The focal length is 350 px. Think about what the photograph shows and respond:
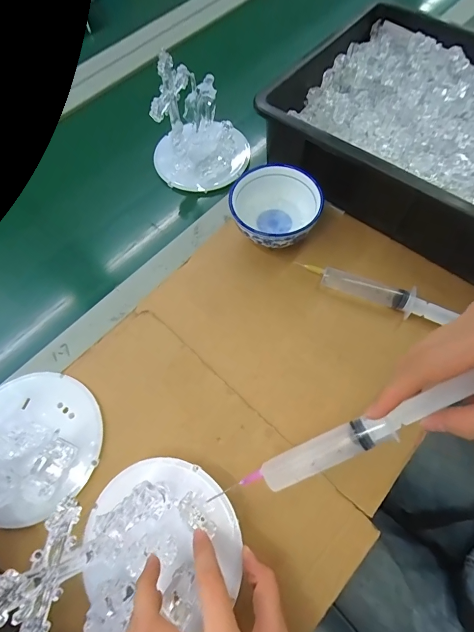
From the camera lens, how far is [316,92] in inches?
17.60

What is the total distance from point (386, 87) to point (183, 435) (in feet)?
1.726

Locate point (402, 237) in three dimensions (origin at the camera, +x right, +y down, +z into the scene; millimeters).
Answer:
(188, -89, 397)

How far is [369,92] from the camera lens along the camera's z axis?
475 millimetres

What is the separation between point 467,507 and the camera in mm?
398

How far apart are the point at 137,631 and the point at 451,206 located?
39.4cm

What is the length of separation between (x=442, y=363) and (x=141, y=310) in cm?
28.5

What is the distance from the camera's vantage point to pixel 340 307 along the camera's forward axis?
0.382 meters

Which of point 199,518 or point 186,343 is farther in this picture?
point 186,343

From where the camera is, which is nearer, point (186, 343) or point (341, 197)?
point (186, 343)

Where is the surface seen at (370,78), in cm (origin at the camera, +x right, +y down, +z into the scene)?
(18.0, -32.0, 47.1)

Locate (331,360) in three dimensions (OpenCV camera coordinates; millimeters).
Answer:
(96, 45, 354)

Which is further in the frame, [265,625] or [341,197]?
[341,197]

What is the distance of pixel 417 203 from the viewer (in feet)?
1.124

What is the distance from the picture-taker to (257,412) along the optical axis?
329 millimetres

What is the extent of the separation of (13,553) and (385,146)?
0.569 m

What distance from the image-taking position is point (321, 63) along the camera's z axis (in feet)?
1.478

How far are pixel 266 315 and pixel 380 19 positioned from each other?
1.547 ft

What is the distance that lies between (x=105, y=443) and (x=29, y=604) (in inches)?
5.41

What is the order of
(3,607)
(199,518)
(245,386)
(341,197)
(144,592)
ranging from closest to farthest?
(3,607) < (144,592) < (199,518) < (245,386) < (341,197)

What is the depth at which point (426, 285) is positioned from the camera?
1.276 feet

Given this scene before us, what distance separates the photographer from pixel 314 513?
296mm

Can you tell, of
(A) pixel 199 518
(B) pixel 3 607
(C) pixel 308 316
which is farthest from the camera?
(C) pixel 308 316
